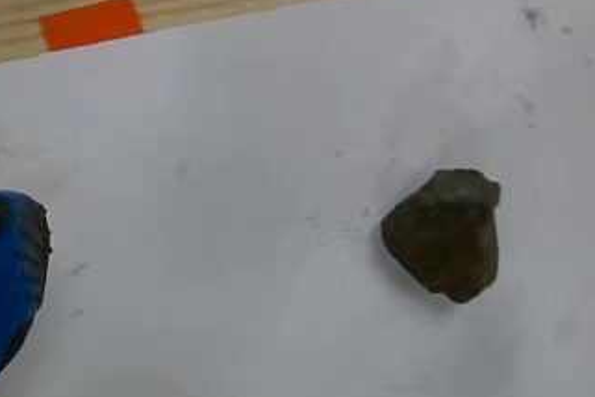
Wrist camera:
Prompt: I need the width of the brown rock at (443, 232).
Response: 25 mm.

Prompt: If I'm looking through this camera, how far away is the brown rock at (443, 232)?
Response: 147 mm.

